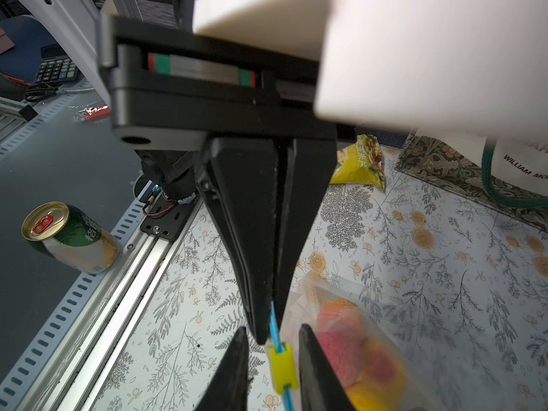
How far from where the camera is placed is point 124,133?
6.0 cm

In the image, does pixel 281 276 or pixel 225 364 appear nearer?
pixel 225 364

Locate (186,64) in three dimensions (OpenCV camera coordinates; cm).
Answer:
(-2.4, -3.6, 6.3)

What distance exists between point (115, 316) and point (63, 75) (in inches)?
26.13

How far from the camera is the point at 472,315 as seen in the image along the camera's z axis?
1.183 ft

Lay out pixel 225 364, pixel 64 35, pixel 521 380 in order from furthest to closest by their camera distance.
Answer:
pixel 521 380 > pixel 64 35 > pixel 225 364

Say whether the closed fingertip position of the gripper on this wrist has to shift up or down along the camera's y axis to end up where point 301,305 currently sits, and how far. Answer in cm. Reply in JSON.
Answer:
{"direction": "down", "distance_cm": 9.5}

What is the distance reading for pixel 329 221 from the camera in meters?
0.441

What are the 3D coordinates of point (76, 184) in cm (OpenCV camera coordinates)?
(-41.0, -4.1, 47.0)

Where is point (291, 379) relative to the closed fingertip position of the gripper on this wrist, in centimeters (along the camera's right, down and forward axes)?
(0.8, 1.6, 0.0)

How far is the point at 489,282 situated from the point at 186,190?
1.786 feet

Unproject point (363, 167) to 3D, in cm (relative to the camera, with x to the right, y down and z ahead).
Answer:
(17.6, -6.9, 45.3)

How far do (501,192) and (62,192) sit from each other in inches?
32.22

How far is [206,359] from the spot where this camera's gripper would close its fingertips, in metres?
0.288

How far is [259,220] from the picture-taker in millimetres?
81

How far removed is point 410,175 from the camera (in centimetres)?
50.0

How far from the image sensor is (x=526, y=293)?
0.380 meters

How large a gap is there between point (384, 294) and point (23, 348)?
54.3 cm

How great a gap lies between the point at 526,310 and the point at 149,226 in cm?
63.9

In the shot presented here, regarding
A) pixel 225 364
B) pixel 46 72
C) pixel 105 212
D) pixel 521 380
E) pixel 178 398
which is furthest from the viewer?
pixel 46 72

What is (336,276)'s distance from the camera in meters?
0.387

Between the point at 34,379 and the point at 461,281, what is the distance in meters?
0.650

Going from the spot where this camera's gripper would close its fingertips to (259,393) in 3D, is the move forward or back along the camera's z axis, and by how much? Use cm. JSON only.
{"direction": "forward", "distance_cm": 20.8}

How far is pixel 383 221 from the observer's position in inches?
17.47

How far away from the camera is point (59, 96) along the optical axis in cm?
61.6

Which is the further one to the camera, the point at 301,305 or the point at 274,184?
the point at 301,305

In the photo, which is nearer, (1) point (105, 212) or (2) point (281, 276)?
(2) point (281, 276)
